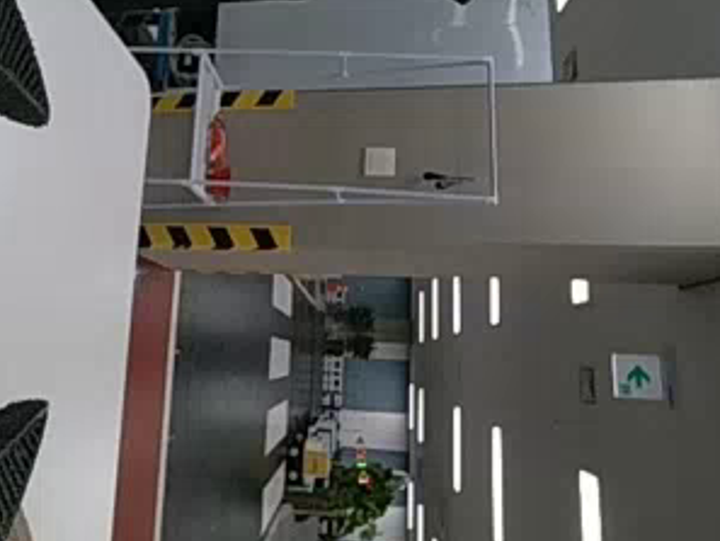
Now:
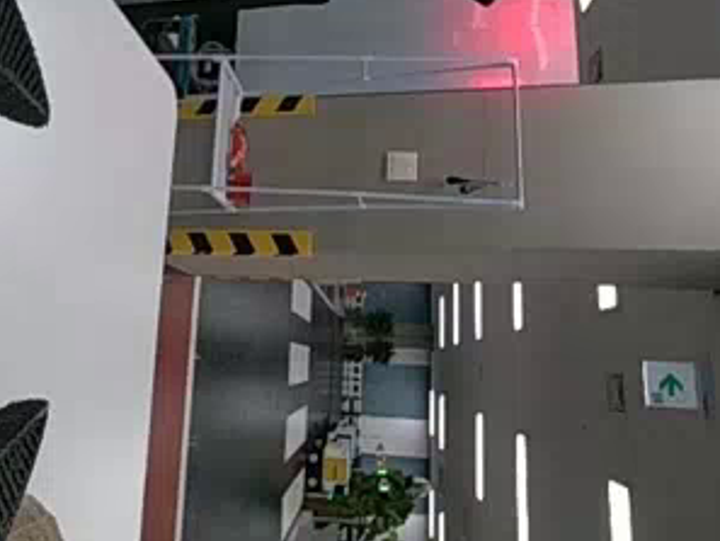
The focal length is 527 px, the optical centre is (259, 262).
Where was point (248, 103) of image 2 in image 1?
[228, 97]
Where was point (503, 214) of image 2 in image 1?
[477, 209]
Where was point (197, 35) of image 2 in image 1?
[177, 28]
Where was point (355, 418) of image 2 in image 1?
[335, 412]
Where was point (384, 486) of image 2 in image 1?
[363, 479]
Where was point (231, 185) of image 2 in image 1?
[210, 179]
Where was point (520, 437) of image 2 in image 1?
[495, 430]
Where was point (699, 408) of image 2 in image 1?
[664, 399]
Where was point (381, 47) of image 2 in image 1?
[361, 43]
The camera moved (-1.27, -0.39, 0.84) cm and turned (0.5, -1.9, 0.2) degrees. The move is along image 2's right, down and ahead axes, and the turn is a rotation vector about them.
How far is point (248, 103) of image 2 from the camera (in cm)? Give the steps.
In image 1: (228, 97)
Lens distortion: small
Corrected for the turn = (228, 97) rotated by (-0.5, 1.9, -0.2) degrees = (245, 102)
Disparity in x = 245 - 248 = -3 px, too small to triangulate
Depth by eye: about 245.0 cm
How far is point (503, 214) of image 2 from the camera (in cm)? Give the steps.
In image 1: (477, 209)
Lens distortion: small
Corrected for the turn = (477, 209) rotated by (-0.5, 1.9, -0.2) degrees = (497, 212)
Disparity in x = 497 - 503 = -6 px, too small to triangulate
Depth by eye: about 208.1 cm
